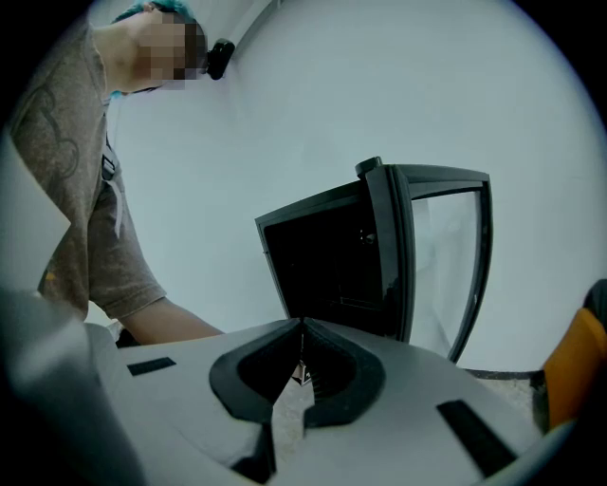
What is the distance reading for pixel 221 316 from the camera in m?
0.848

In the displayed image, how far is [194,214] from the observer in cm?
77.0

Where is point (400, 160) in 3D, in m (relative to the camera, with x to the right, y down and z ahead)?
(0.352, -0.303, 0.421)

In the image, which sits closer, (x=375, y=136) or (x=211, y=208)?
(x=375, y=136)

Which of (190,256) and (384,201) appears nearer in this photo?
(384,201)

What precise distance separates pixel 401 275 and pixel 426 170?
13.1 cm

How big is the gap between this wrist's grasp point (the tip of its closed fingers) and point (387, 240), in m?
0.132

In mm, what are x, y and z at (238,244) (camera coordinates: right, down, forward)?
(-461, 2, 961)

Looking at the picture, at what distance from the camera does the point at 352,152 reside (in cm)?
52.7

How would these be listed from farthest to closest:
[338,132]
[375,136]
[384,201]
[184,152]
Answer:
[184,152], [338,132], [375,136], [384,201]

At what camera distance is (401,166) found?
0.120 meters

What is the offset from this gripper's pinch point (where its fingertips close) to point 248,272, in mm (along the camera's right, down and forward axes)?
(-401, 157, 892)

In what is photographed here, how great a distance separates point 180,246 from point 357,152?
3.468 ft

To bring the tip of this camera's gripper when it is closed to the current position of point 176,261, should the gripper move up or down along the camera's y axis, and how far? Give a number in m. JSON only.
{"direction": "down", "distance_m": 0.051}

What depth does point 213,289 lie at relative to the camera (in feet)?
2.732

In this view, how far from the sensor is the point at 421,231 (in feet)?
0.581

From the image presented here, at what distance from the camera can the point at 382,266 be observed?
0.178m

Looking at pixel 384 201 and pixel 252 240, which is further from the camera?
pixel 252 240

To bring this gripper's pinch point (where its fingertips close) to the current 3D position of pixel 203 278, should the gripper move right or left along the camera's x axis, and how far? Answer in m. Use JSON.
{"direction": "left", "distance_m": 0.633}

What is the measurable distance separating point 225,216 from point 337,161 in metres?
0.776

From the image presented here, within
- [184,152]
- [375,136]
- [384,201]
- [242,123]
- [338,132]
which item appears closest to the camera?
[384,201]

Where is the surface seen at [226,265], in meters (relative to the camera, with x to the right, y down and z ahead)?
(-0.526, 0.143, 0.898)

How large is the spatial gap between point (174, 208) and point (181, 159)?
0.334 m

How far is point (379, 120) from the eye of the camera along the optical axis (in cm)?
40.4

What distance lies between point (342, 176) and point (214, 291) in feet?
3.318

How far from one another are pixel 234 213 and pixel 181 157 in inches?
21.24

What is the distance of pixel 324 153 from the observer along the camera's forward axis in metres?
0.606
